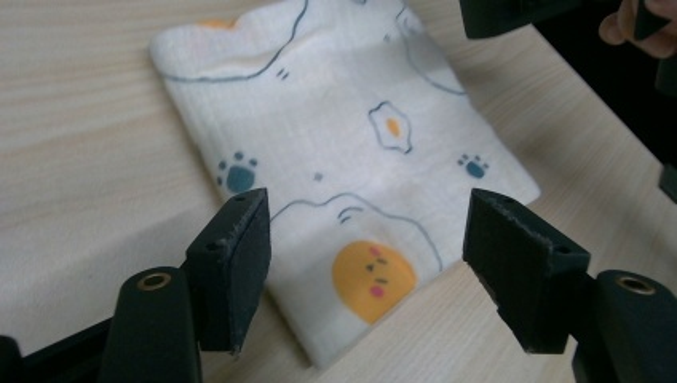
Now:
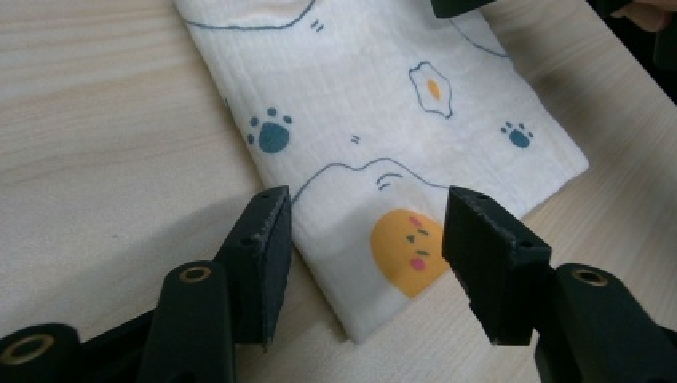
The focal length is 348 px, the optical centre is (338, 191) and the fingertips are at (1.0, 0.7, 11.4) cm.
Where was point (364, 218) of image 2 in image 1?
[325, 250]
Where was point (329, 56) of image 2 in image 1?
[294, 102]
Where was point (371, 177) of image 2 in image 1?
[332, 212]
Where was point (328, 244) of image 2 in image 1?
[290, 276]
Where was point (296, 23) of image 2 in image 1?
[262, 72]
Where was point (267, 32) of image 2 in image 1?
[235, 83]
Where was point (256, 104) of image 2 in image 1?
[224, 149]
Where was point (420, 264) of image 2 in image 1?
[379, 291]
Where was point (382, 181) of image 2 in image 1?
[343, 215]
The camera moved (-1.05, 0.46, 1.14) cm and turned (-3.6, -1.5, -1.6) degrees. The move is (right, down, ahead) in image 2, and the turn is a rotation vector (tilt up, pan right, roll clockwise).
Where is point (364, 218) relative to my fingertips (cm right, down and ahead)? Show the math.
Match in image 1: (325, 250)
Lens distortion: small
Corrected for the turn = (325, 250) rotated by (3.6, 1.5, 1.6) degrees = (333, 227)
Parallax in x = 333 - 364 = -31 px
Pixels from centre = 333 - 338 = -5 px
Depth = (focal length * move right - pixels from centre * move ahead) / parallax = (348 * (-1.05) - (-5) * 1.14) / (-31) = (-365.4 - (-5.7)) / (-31) = -359.7 / (-31) = 11.6 cm
Right of the camera = (x - centre x) * depth / focal length = (364 - 338) * 11.6 / 348 = 0.9 cm
Down from the camera = (y - centre y) * depth / focal length = (218 - 191) * 11.6 / 348 = 0.9 cm
From the fingertips = (right, down, depth) - fingertips = (0.9, 0.9, 11.6) - (1.0, 0.7, 11.4) = (-0.1, 0.2, 0.2) cm
Between the fingers? yes
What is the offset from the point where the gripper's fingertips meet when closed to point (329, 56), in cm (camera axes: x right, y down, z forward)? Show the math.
Match in image 1: (294, 102)
Lens distortion: small
Corrected for the turn = (294, 102) rotated by (3.6, 1.5, 1.6) degrees = (305, 77)
Parallax in x = 305 - 329 = -24 px
Pixels from centre = 305 - 338 = -33 px
Depth = (focal length * move right - pixels from centre * move ahead) / parallax = (348 * (-1.05) - (-33) * 1.14) / (-24) = (-365.4 - (-37.62)) / (-24) = -327.78 / (-24) = 13.7 cm
Right of the camera = (x - centre x) * depth / focal length = (329 - 338) * 13.7 / 348 = -0.4 cm
Down from the camera = (y - centre y) * depth / focal length = (56 - 191) * 13.7 / 348 = -5.3 cm
From the fingertips = (right, down, depth) - fingertips = (-0.4, -5.3, 13.7) - (1.0, 0.7, 11.4) = (-1.4, -6.0, 2.3) cm
Between the fingers? no
